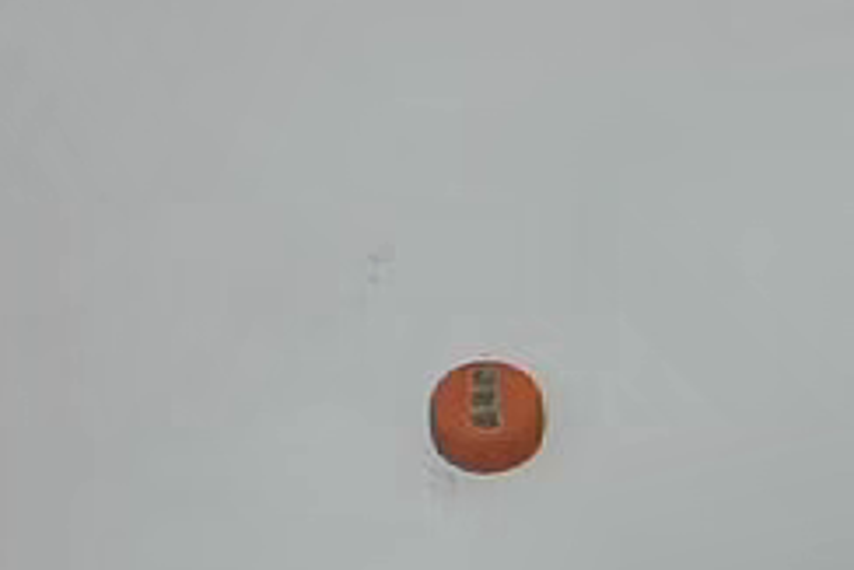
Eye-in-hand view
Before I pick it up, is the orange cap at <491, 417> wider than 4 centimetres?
no
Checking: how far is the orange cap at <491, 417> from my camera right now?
About 0.424 metres from the camera.
